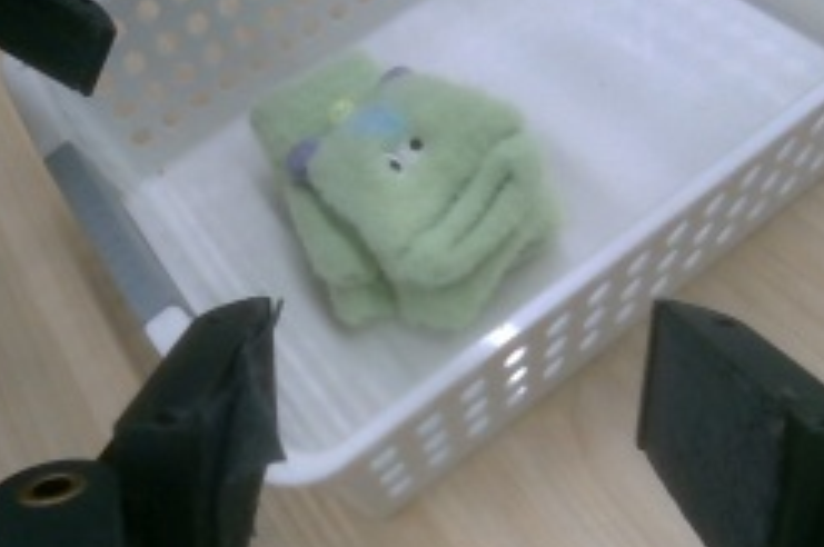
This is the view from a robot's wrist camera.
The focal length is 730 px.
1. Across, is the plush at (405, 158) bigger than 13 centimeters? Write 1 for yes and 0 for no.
0
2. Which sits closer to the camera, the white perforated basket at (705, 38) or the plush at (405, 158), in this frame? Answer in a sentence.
When the white perforated basket at (705, 38) and the plush at (405, 158) are compared by distance to the camera, the closer is the plush.
